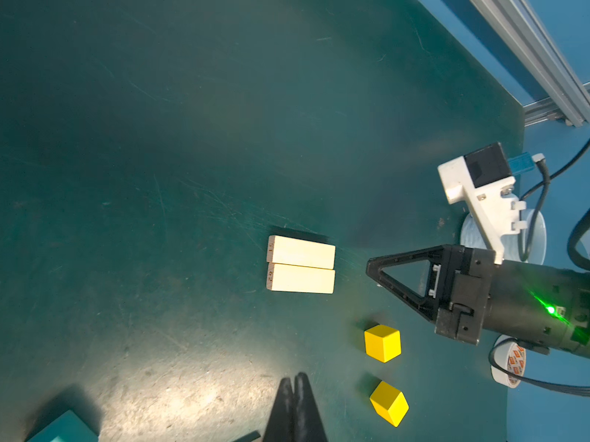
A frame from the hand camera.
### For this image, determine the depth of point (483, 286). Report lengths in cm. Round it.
It's about 18 centimetres away.

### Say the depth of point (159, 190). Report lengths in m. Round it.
Its depth is about 0.20 metres.

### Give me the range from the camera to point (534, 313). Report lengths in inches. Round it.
Looks like 7 inches.

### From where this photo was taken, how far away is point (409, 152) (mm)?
Roughly 370 millimetres from the viewpoint.

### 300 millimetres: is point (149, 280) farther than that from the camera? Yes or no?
No.

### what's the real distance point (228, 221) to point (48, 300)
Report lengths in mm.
approx 134 millimetres

